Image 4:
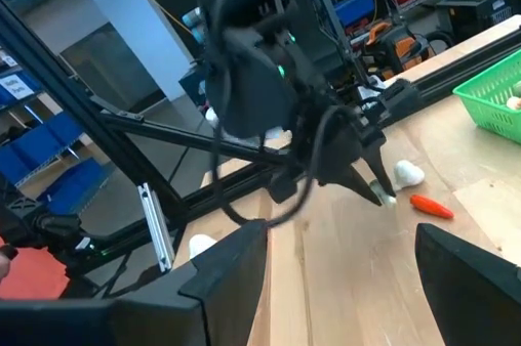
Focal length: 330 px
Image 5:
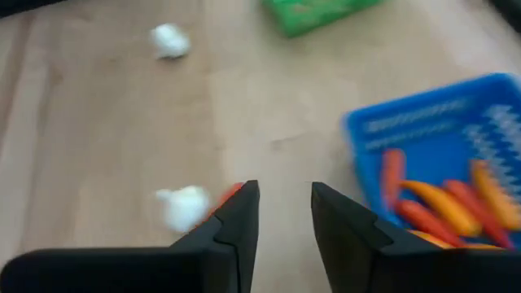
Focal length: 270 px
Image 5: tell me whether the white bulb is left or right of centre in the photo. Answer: left
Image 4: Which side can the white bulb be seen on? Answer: right
